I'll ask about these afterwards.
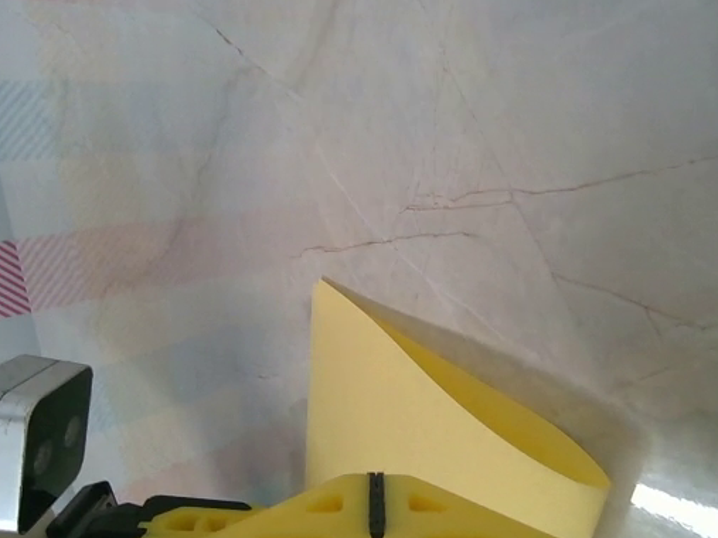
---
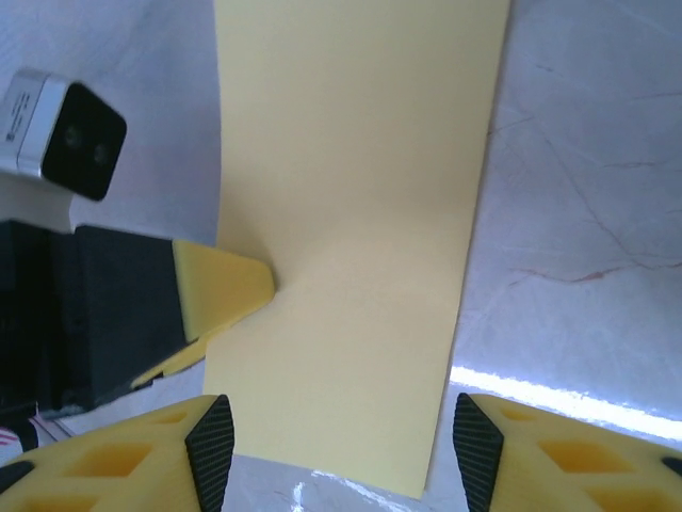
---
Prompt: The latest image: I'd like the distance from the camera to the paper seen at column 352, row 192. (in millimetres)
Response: about 170 mm

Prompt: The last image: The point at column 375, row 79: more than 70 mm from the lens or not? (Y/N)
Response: Y

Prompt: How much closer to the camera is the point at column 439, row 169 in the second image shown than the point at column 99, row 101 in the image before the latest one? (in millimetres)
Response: 139 mm

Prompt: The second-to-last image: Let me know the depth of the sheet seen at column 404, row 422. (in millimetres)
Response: about 141 mm

